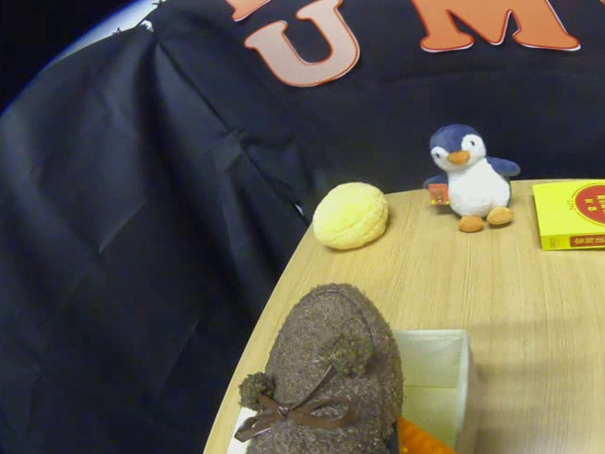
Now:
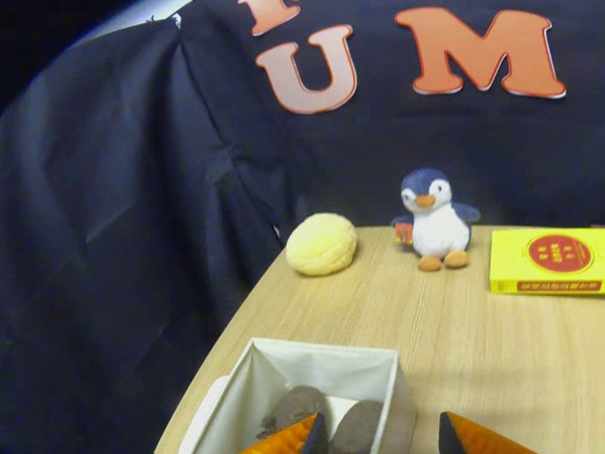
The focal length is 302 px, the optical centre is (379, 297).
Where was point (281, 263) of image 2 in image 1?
[309, 241]
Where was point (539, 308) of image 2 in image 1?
[595, 264]
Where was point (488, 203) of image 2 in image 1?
[520, 158]
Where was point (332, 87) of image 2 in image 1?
[334, 57]
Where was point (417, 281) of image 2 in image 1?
[460, 243]
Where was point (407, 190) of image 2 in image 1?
[437, 148]
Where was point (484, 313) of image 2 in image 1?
[539, 272]
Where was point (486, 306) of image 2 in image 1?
[540, 264]
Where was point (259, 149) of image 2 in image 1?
[266, 129]
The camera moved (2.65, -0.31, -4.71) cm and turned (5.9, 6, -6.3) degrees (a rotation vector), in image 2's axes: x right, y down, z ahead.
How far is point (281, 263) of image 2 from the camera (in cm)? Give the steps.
Same point in image 1: (309, 241)
Lens distortion: too large to triangulate
Depth by eye ≈ 77.0 cm
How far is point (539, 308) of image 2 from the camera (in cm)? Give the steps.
Same point in image 1: (595, 264)
Lens distortion: too large to triangulate
Depth by eye ≈ 48.6 cm
